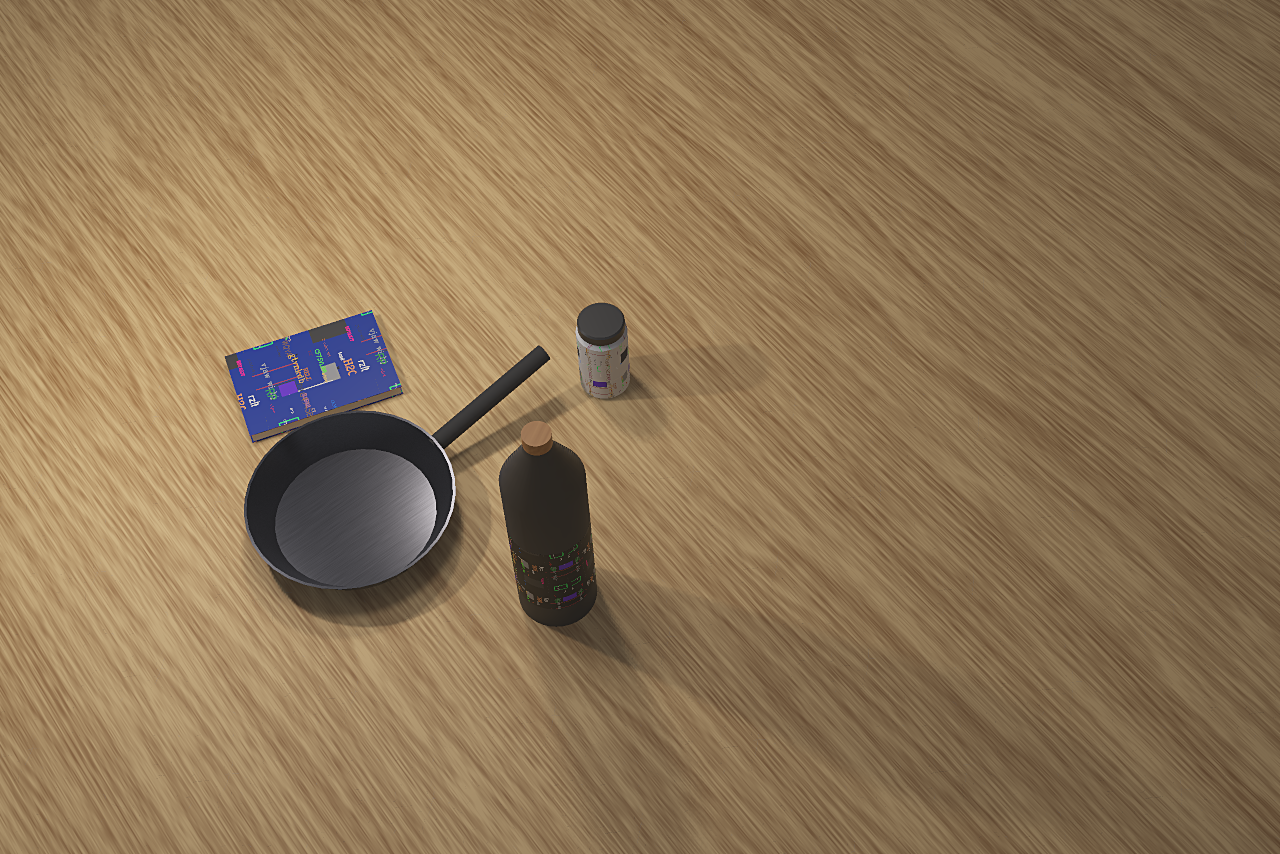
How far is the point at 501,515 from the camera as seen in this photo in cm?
196.1

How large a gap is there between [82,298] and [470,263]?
494mm

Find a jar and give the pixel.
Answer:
(603, 350)

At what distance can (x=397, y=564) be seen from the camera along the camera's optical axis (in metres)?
1.923

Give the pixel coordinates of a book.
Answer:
(312, 375)

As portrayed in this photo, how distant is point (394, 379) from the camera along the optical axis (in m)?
2.058

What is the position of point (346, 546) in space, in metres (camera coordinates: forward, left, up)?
(1.938, 0.334, -0.136)

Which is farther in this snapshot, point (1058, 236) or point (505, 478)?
point (1058, 236)

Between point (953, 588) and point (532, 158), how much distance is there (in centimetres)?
82.9

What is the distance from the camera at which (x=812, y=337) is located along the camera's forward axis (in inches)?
82.53

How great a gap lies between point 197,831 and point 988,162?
1297 mm

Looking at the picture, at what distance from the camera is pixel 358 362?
2.074 metres

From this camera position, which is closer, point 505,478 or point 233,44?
point 505,478

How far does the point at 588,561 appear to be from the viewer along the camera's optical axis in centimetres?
180.9

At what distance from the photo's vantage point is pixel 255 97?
236.4 centimetres

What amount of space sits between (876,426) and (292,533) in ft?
2.273

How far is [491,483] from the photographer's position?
198.7cm

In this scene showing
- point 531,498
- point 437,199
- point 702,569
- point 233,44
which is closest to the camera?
point 531,498

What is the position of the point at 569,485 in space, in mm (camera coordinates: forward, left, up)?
(1685, 70, -58)
